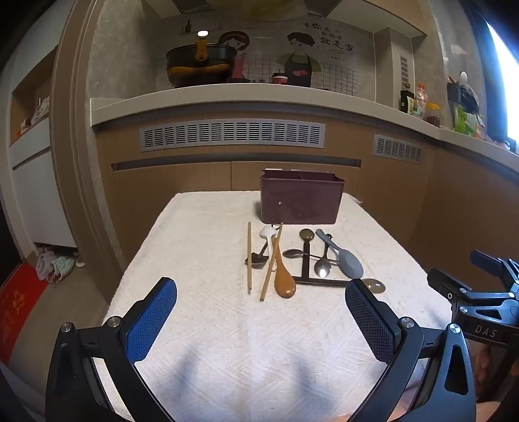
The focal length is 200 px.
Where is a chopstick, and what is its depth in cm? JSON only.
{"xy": [276, 241], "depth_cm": 37.4}
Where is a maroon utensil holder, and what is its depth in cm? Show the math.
Location: (294, 197)
Edge pixels: (260, 196), (341, 197)
Apparent span = √((341 − 260)² + (197 − 196)²) = 81 px
Actual span ≈ 18.0 cm
Distance = focal length × actual span ÷ apparent span = 200 × 18.0 ÷ 81 = 44.4 cm
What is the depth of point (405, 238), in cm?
79.5
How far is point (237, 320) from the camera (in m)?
0.23
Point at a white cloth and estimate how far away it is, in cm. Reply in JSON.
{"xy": [227, 356], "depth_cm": 18.0}
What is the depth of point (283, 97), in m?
0.49
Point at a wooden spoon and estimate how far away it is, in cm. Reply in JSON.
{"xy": [283, 281], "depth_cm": 27.9}
